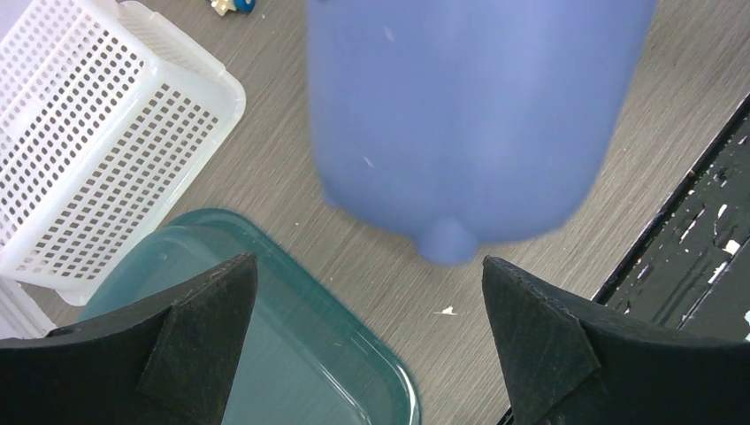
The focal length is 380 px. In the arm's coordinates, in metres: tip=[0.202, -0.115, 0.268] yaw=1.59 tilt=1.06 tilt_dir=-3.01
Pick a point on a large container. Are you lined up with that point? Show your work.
Large container: pixel (417, 166)
Spot straight below the gripper: (422, 274)
Offset right in the picture ≈ 0.015 m
Offset up in the picture ≈ 0.055 m
Picture right, in the arm's axes = (cos(yaw), sin(yaw)) = (cos(1.59), sin(1.59)) = (-0.019, 1.000)
Picture up, in the arm's axes = (-sin(yaw), cos(yaw)) = (-1.000, -0.019)
Move = offset right × picture right + offset up × picture up = 0.015 × (-0.019, 1.000) + 0.055 × (-1.000, -0.019) = (-0.055, 0.014) m
Target = tip + move = (0.202, -0.115) + (-0.055, 0.014) = (0.147, -0.101) m
Length of the move = √((-0.055)² + 0.014²) = 0.057 m
Lined up (within 0.02 m)? 0.057 ≥ 0.02, so no
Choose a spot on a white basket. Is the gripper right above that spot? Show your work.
White basket: pixel (123, 102)
Spot straight below the gripper: (422, 274)
Offset right in the picture ≈ -0.279 m
Offset up in the picture ≈ 0.165 m
Picture right, in the arm's axes = (cos(yaw), sin(yaw)) = (cos(1.59), sin(1.59)) = (-0.019, 1.000)
Picture up, in the arm's axes = (-sin(yaw), cos(yaw)) = (-1.000, -0.019)
Move = offset right × picture right + offset up × picture up = -0.279 × (-0.019, 1.000) + 0.165 × (-1.000, -0.019) = (-0.160, -0.282) m
Target = tip + move = (0.202, -0.115) + (-0.160, -0.282) = (0.042, -0.397) m
Length of the move = √((-0.160)² + (-0.282)²) = 0.324 m
Lined up (within 0.02 m)? 0.324 ≥ 0.02, so no
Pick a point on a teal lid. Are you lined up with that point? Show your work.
Teal lid: pixel (321, 375)
Spot straight below the gripper: (422, 274)
Offset right in the picture ≈ -0.082 m
Offset up in the picture ≈ -0.086 m
Picture right, in the arm's axes = (cos(yaw), sin(yaw)) = (cos(1.59), sin(1.59)) = (-0.019, 1.000)
Picture up, in the arm's axes = (-sin(yaw), cos(yaw)) = (-1.000, -0.019)
Move = offset right × picture right + offset up × picture up = -0.082 × (-0.019, 1.000) + (-0.086) × (-1.000, -0.019) = (0.088, -0.080) m
Target = tip + move = (0.202, -0.115) + (0.088, -0.080) = (0.290, -0.195) m
Length of the move = √(0.088² + (-0.080)²) = 0.119 m
Lined up (within 0.02 m)? 0.119 ≥ 0.02, so no
